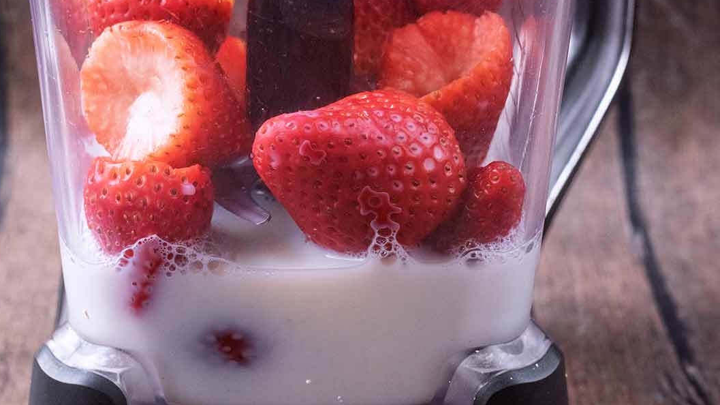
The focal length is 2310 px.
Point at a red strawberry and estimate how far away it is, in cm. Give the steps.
Position in the image: (362, 170)
Edges: (255, 162), (463, 177)
Apparent size = √((463 − 255)² + (177 − 162)²) = 209 px
Physical size ≈ 4.9 cm
Depth = focal length × physical size / apparent size = 2310 × 4.9 / 209 = 54.2 cm
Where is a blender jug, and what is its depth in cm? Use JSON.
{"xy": [300, 28], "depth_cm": 55.2}
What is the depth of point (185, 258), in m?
0.55
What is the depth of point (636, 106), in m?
0.82
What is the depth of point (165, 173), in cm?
54.2
